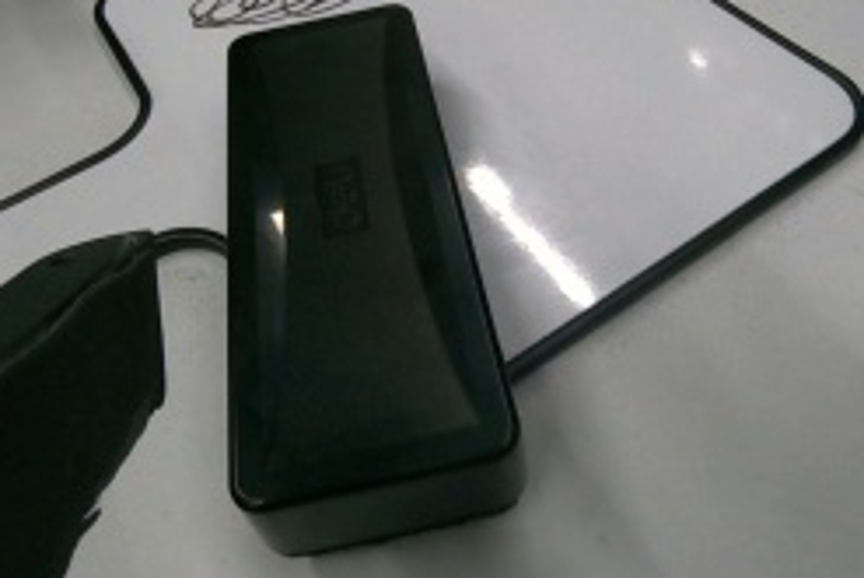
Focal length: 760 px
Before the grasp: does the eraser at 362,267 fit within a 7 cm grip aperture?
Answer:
yes
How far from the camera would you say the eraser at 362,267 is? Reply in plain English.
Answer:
The range from the camera to the eraser at 362,267 is 14.9 cm.
